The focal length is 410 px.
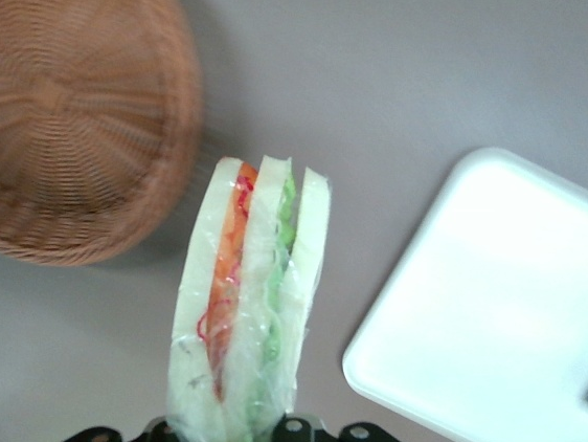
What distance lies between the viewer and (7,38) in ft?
1.187

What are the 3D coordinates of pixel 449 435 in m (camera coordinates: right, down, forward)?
(0.161, 0.222, 0.413)

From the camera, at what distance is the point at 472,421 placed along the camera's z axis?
0.407 metres

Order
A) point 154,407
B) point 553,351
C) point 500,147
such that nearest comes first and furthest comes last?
point 500,147 → point 553,351 → point 154,407

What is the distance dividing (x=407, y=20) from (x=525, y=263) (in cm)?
23.6

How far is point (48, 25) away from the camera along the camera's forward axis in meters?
0.358

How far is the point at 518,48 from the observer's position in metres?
0.330

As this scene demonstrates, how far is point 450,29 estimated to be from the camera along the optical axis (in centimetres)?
33.3

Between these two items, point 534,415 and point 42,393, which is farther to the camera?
point 42,393

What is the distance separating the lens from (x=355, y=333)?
0.401 metres

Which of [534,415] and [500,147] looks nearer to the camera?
[500,147]

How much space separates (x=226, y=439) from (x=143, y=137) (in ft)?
1.037

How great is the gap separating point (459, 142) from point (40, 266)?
43.2 centimetres

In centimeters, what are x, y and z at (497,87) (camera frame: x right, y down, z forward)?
(16.8, -11.0, 33.8)

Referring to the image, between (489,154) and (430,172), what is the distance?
0.050m

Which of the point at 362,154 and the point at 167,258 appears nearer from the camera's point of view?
the point at 362,154

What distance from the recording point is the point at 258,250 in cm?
12.4

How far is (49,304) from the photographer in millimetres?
433

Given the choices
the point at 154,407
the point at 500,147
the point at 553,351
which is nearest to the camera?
the point at 500,147

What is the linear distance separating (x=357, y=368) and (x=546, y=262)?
0.203m

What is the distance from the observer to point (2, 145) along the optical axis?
0.383m

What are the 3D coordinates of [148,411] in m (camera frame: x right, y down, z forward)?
(-0.166, 0.216, 0.451)
